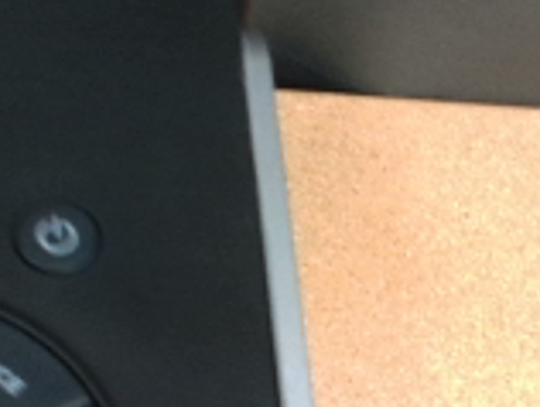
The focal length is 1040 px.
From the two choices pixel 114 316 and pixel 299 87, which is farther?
pixel 299 87

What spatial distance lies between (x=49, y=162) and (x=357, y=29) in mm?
402

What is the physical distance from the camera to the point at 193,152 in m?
0.166

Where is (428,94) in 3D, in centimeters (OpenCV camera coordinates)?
(8.9, -6.1, 58.6)

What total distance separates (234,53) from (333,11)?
1.204ft

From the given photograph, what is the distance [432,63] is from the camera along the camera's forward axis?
0.561 metres

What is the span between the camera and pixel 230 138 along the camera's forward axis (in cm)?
16.9

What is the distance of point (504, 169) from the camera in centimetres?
57.2

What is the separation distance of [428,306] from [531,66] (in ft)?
0.479

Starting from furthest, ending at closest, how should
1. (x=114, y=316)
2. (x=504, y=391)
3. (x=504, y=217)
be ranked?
1. (x=504, y=217)
2. (x=504, y=391)
3. (x=114, y=316)

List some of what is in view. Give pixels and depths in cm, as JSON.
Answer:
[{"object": "power button", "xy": [52, 234], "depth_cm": 15.3}]

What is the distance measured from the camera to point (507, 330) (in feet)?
1.696

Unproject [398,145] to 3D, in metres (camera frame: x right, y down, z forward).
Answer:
(0.070, -0.032, 0.567)

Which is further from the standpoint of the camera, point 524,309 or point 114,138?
point 524,309

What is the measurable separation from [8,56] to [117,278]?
1.69 inches

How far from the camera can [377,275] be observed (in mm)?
520

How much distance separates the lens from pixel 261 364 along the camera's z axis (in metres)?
0.149

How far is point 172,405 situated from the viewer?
0.143m
